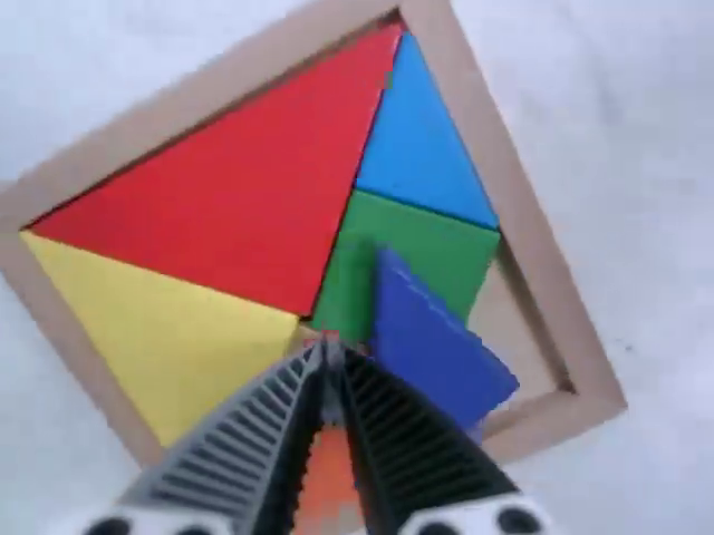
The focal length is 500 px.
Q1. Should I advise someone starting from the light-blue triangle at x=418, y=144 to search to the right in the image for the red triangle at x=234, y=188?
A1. No

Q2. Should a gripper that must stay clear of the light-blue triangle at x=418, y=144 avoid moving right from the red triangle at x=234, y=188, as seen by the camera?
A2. Yes

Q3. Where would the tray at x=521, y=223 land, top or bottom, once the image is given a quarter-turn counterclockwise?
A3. Top

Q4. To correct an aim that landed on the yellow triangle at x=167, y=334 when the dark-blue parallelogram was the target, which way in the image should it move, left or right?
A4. Right

